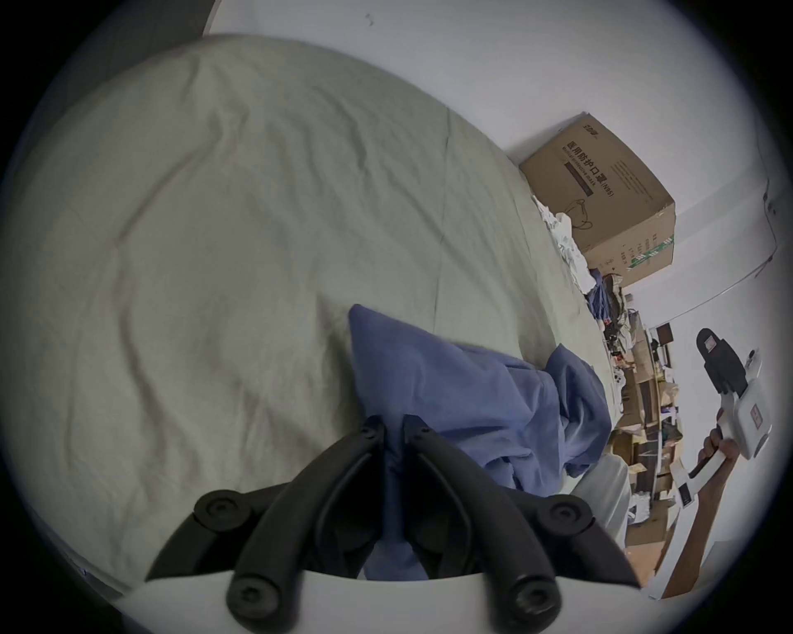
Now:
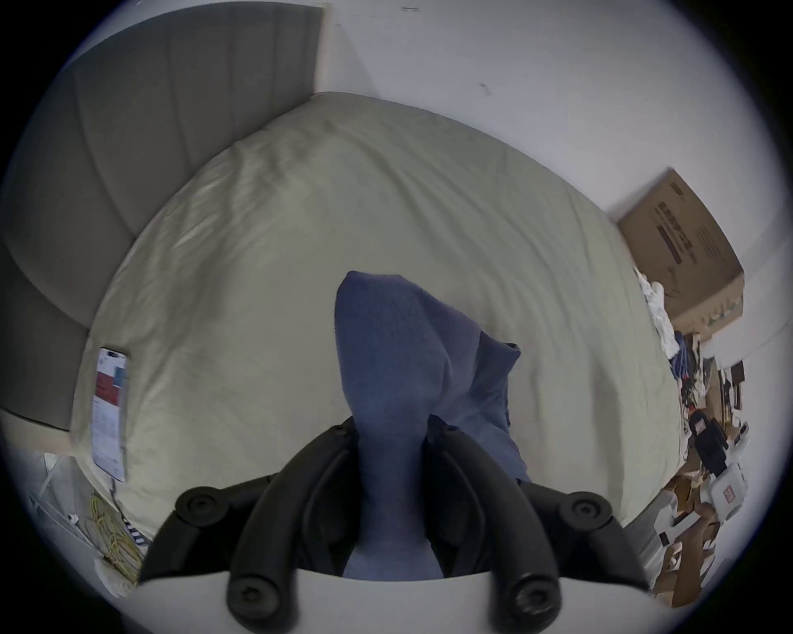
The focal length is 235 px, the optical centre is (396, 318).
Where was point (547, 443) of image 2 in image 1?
[255, 319]
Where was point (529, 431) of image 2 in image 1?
[204, 283]
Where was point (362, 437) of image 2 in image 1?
on the gripper
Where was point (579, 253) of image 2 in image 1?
[434, 138]
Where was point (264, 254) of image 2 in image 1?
out of view
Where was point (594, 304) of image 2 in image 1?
[445, 176]
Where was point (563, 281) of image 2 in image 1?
[383, 138]
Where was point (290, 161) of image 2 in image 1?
out of view
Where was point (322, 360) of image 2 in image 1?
out of view
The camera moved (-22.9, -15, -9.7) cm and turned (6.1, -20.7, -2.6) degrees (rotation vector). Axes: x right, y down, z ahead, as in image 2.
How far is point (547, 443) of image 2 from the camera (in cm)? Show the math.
In image 1: (255, 319)
Lens distortion: too large to triangulate
Depth: about 23.6 cm
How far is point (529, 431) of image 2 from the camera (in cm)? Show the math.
In image 1: (204, 283)
Lens distortion: too large to triangulate
Depth: about 23.8 cm
